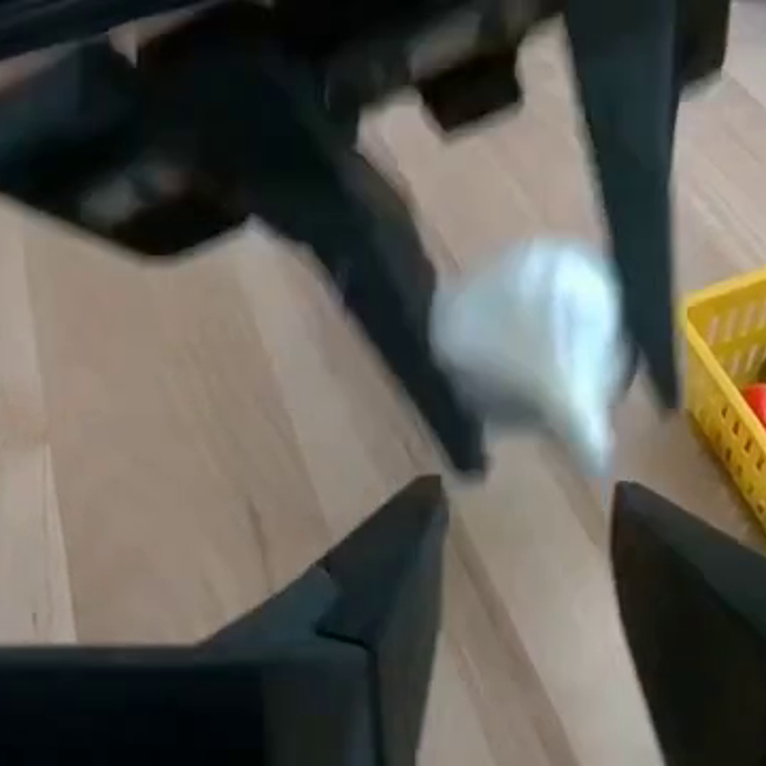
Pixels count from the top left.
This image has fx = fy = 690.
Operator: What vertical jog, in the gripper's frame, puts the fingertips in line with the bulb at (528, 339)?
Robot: up: 2.4 cm
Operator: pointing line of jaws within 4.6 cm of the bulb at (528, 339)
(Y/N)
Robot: Y
